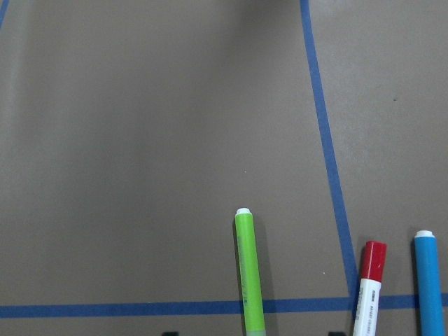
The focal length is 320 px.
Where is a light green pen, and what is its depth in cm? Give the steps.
Location: (250, 288)
Opposite edges: (240, 273), (258, 271)
Span in the image = √((258 - 240)² + (273 - 271)²) = 18 px
Physical span ≈ 1.5 cm
Depth = focal length · physical span / span in the image = 320 · 1.5 / 18 = 26.7 cm
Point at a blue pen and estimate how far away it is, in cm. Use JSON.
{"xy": [430, 295], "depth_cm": 24.7}
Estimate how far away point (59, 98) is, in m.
0.371
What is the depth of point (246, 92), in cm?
34.7
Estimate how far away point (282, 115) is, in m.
0.332
